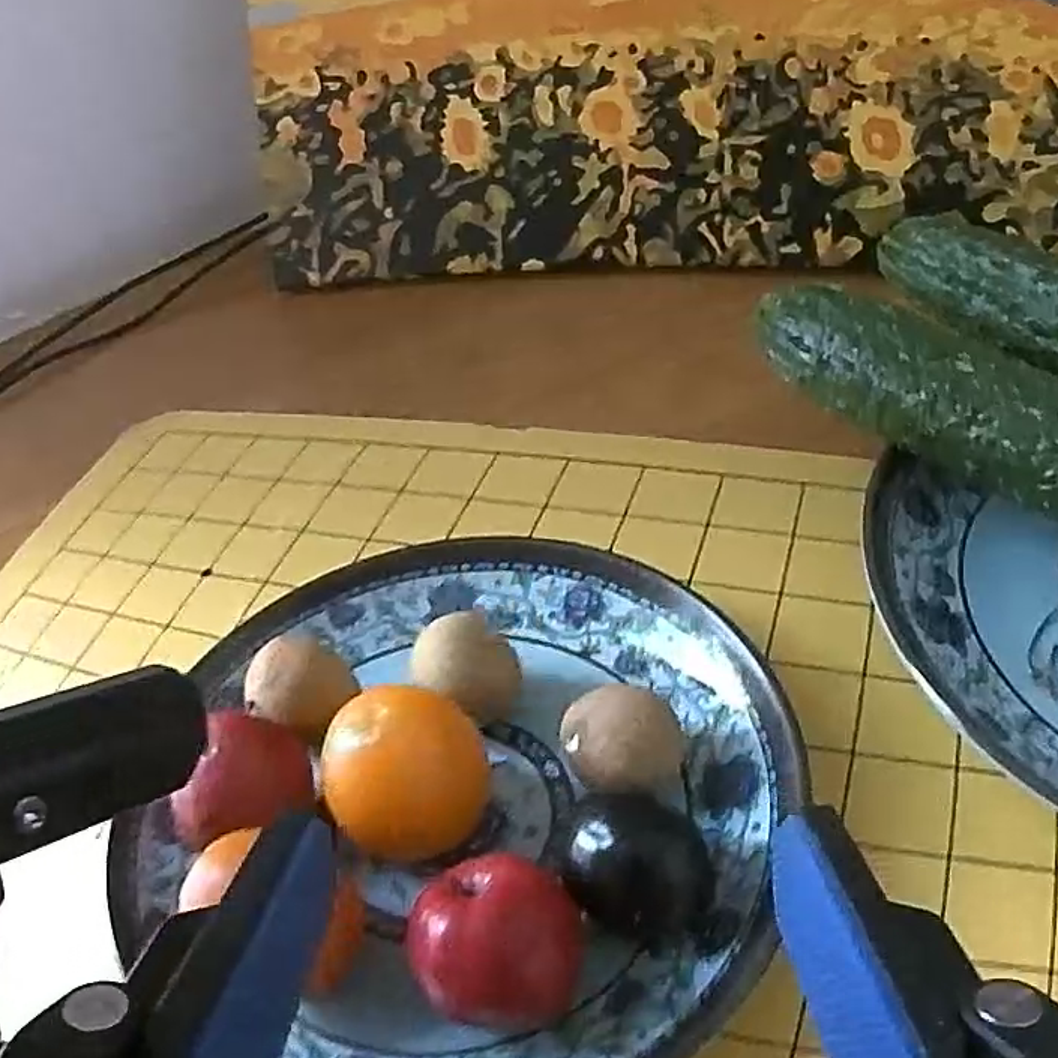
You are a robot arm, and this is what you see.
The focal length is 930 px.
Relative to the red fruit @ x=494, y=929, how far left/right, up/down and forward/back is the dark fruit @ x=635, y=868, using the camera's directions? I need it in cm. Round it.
Right: 2 centimetres, up: 1 centimetre and forward: 1 centimetre
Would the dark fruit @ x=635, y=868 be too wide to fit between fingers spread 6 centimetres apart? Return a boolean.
False
